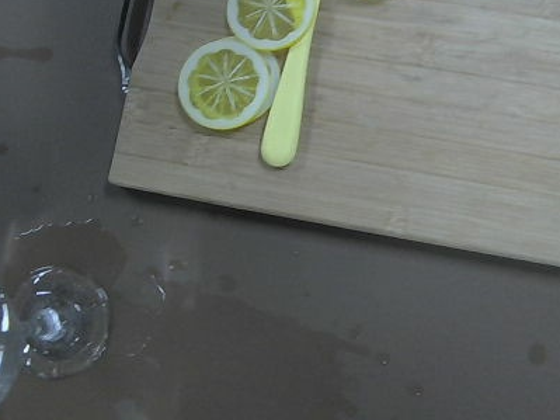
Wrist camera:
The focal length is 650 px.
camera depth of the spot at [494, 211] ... 399 mm
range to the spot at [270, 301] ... 421 mm
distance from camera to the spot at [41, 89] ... 445 mm
